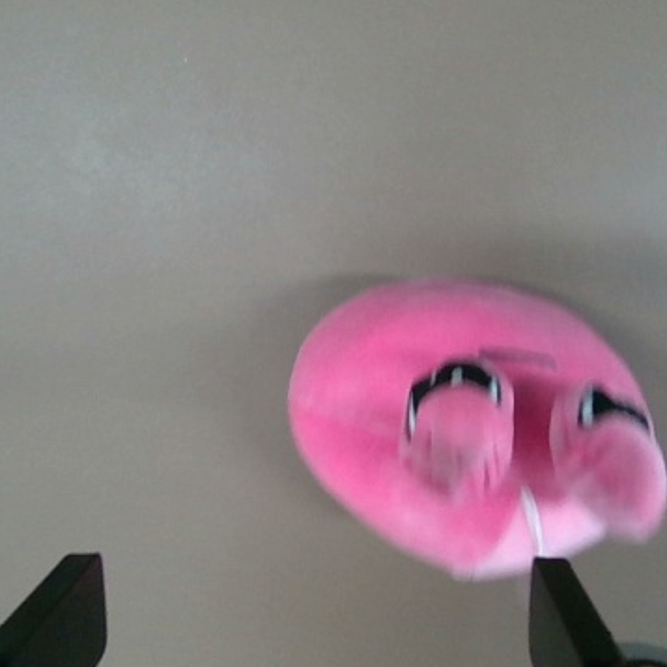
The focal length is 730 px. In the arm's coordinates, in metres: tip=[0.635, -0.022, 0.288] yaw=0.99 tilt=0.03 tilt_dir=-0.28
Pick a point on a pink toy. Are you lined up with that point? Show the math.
Pink toy: at (462, 411)
Going straight down, the gripper lands at: (337, 413)
Offset right in the picture ≈ 0.049 m
Offset up in the picture ≈ 0.016 m
Picture right, in the arm's axes = (cos(yaw), sin(yaw)) = (cos(0.99), sin(0.99)) = (0.549, 0.836)
Picture up, in the arm's axes = (-sin(yaw), cos(yaw)) = (-0.836, 0.549)
Move = offset right × picture right + offset up × picture up = 0.049 × (0.549, 0.836) + 0.016 × (-0.836, 0.549) = (0.014, 0.050) m
Target = tip + move = (0.635, -0.022) + (0.014, 0.050) = (0.649, 0.028) m
Distance to move = √(0.014² + 0.050²) = 0.052 m
Lined up (within 0.02 m)? 0.052 ≥ 0.02, so no
